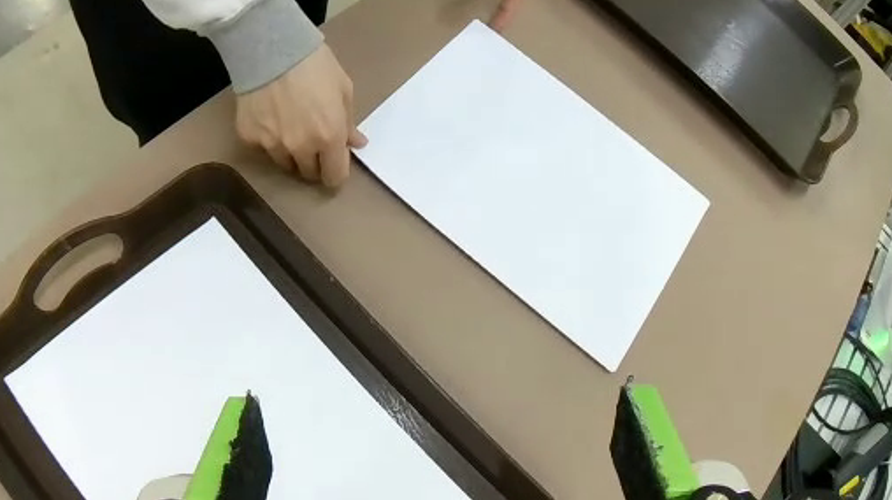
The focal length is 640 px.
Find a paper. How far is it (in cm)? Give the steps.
Position in the image: (489, 148)
Edges: (406, 83), (662, 288)
Apparent size = √((662 − 406)² + (288 − 83)²) = 328 px
Actual size ≈ 29.6 cm
Distance from the camera = focal length × actual size / apparent size = 640 × 29.6 / 328 = 57.8 cm
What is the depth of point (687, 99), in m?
0.64
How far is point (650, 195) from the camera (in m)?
0.58
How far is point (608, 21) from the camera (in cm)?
66.0
